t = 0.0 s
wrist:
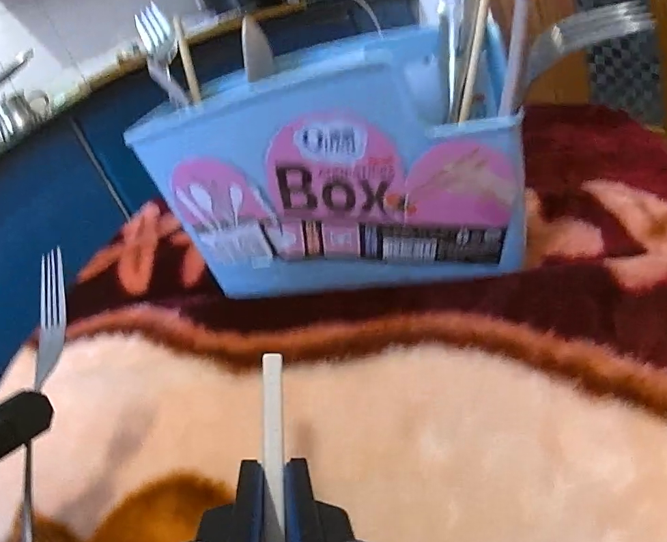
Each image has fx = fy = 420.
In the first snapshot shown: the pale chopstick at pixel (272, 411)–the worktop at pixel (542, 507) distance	3.7 in
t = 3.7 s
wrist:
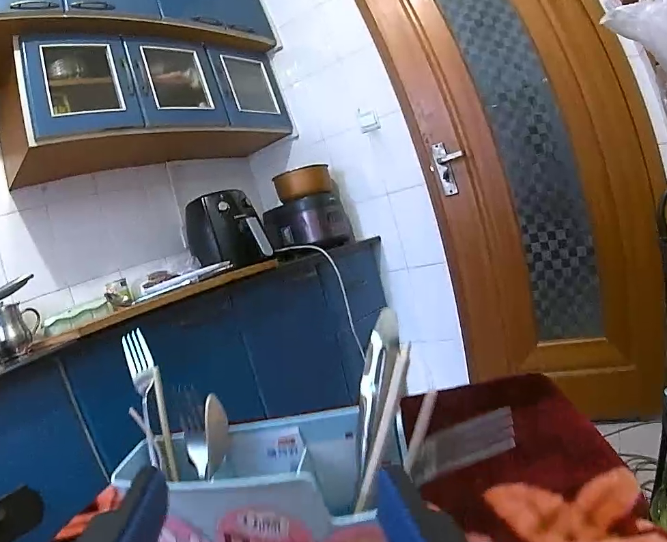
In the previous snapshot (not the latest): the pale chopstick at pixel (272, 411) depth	5.1 in
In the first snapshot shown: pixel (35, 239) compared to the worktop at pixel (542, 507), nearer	the worktop at pixel (542, 507)
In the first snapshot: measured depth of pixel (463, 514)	4.4 in
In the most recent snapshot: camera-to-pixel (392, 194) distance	62.5 in
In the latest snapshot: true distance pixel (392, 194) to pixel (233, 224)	24.4 in
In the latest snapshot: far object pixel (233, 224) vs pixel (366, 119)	pixel (366, 119)
